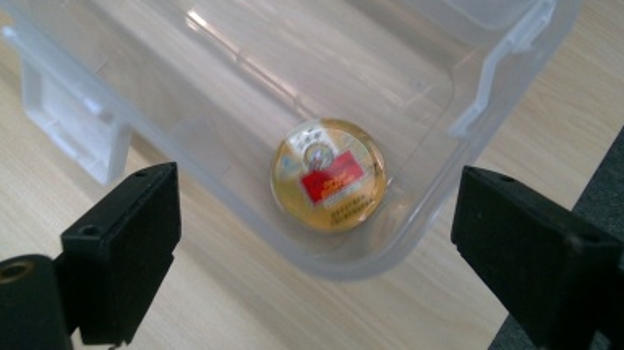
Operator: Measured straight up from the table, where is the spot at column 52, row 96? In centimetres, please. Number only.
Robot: 6.0
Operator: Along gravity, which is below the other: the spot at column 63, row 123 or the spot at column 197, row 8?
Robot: spot at column 197, row 8
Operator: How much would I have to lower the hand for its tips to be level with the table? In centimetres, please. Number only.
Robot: 12.7
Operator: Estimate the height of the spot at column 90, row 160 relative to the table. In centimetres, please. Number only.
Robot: 5.3
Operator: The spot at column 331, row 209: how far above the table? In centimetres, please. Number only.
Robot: 3.5
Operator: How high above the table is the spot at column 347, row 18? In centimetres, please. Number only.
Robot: 0.0
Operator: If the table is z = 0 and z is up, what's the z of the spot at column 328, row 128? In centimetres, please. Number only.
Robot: 3.8
